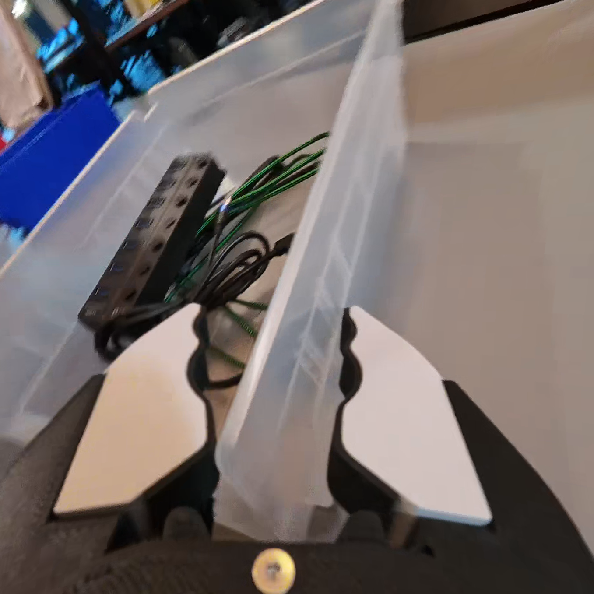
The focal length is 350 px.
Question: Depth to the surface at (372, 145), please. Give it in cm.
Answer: 20.4 cm.

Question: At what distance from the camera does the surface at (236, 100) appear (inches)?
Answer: 11.8 in.

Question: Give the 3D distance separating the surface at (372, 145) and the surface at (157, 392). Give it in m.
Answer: 0.176 m.

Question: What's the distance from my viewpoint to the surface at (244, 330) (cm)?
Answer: 23.3 cm.

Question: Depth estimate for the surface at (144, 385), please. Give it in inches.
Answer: 3.3 in.

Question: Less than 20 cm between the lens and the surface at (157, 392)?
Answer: Yes.

